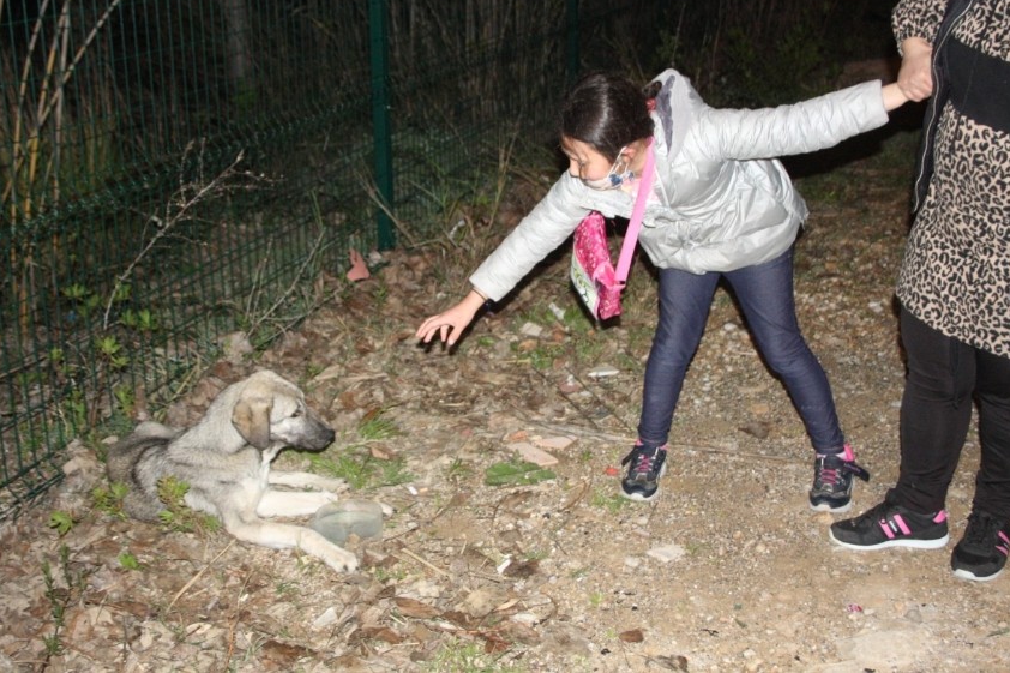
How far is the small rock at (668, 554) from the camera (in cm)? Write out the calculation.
Edge pixels: (647, 555), (685, 551)
Physical size ≈ 14.3 cm
Size in the image = √((685 - 647)² + (555 - 551)²) = 38 px
Focal length ≈ 1180 px
Distance = focal length × physical size / size in the image = 1180 × 14.3 / 38 = 444.1 cm
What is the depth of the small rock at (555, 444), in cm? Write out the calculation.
Edge pixels: (531, 440), (574, 440)
Physical size ≈ 18.8 cm
Size in the image = 574 - 531 = 43 px
Distance = focal length × physical size / size in the image = 1180 × 18.8 / 43 = 515.9 cm
